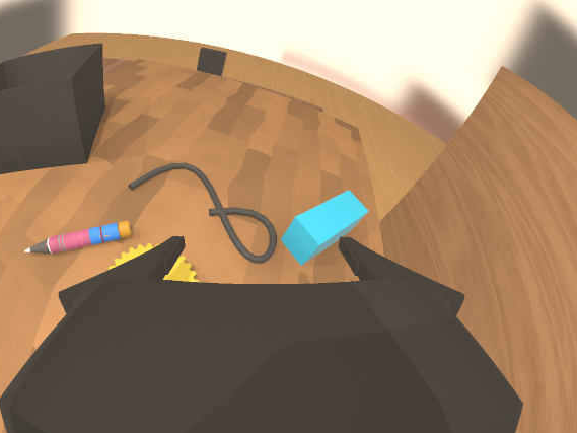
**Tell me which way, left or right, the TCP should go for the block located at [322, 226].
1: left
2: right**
2

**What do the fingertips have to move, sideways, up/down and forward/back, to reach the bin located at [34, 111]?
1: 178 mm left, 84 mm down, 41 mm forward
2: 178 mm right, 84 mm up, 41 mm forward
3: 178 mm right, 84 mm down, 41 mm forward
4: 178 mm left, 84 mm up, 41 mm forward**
4

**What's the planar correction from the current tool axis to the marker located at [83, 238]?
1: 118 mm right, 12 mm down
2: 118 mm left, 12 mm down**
2

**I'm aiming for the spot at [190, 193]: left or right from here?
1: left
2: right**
1

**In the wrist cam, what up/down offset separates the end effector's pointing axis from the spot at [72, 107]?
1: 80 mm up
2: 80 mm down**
1

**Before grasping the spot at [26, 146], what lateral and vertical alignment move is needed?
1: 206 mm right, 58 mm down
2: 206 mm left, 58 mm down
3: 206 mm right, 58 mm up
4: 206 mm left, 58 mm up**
4

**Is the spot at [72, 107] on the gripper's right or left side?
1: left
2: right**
1

